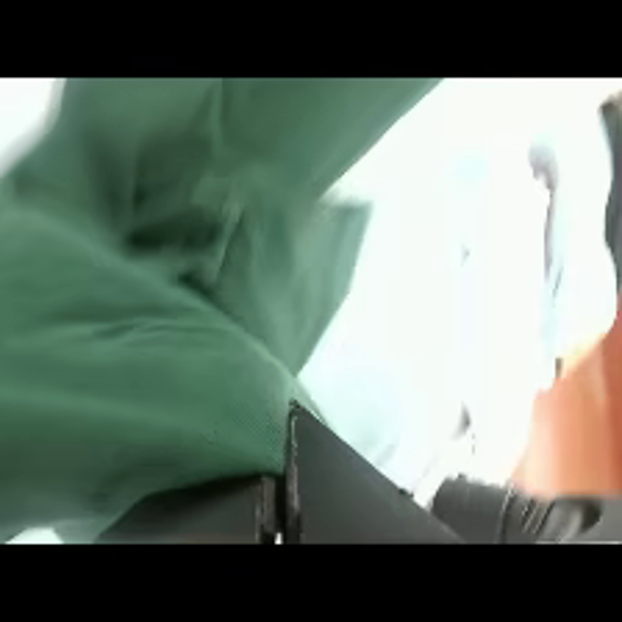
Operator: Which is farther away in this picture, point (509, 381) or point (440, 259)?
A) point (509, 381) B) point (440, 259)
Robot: A)
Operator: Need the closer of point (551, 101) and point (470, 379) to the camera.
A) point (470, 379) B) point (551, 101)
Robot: A)
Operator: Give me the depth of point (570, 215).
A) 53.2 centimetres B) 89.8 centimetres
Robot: B)
